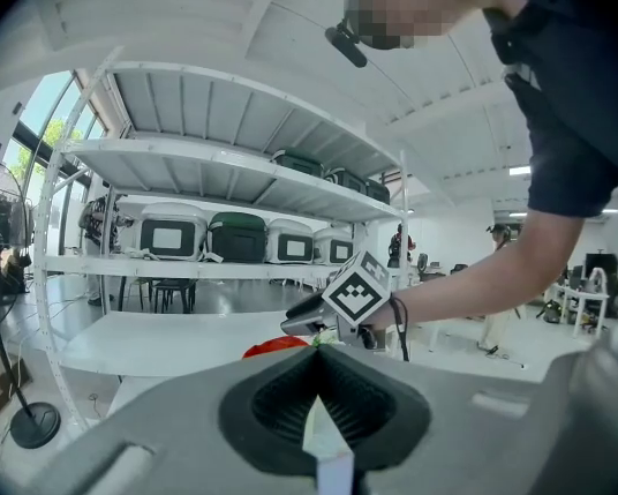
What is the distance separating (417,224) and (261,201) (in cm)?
477.5

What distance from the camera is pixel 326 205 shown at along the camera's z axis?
3.847ft

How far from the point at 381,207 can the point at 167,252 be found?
1.163 meters

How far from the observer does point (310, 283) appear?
393.6 centimetres

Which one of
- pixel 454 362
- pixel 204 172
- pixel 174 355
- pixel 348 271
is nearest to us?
pixel 348 271

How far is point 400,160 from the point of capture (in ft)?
4.030

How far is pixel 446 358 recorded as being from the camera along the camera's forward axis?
1.491 m

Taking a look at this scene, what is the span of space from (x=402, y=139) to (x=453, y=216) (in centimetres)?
293.7

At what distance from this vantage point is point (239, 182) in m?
0.874

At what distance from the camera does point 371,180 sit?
1231 mm

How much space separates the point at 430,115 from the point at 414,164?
103.2 cm

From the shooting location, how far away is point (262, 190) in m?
0.980

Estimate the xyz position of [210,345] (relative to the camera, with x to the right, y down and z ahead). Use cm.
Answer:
(-45.4, 44.0, 66.8)

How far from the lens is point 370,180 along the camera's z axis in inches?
48.10

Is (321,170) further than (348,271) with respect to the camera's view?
Yes

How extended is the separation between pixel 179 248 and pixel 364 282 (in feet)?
2.436

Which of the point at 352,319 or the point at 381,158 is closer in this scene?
the point at 352,319

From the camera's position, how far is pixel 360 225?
1.686 metres

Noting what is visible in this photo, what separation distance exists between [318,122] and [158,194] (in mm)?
1059

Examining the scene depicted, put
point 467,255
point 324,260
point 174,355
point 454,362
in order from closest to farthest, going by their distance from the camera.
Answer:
point 174,355 < point 324,260 < point 454,362 < point 467,255

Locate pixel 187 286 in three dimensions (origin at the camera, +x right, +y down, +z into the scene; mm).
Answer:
(-1287, 396, 1610)

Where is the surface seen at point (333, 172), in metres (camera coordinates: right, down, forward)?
(0.150, -0.465, 1.033)

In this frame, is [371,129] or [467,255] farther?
[467,255]
